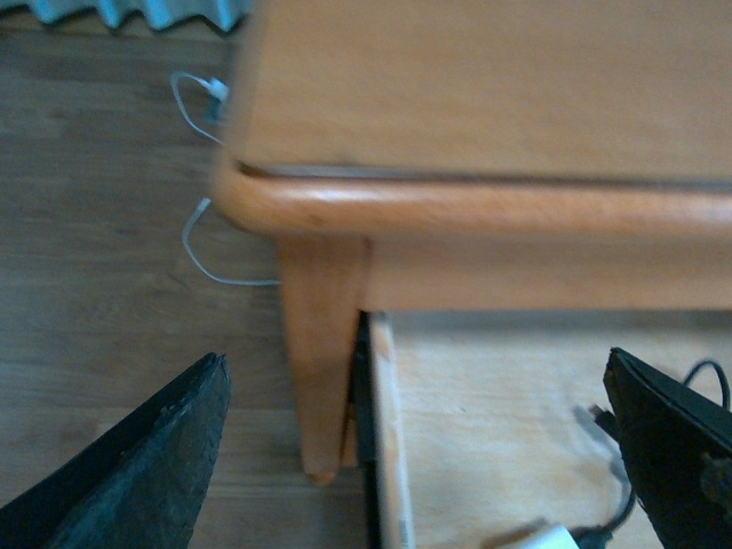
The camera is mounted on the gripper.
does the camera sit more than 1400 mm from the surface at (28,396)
No.
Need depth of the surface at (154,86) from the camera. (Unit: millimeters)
The surface at (154,86) sits about 1035 mm away.
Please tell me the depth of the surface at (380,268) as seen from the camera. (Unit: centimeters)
Estimated at 19.4 cm.
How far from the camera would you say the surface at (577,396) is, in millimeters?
Maybe 330 mm.
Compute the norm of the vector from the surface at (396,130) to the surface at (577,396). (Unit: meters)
Approximately 0.260 m.
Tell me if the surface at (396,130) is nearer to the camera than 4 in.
No.
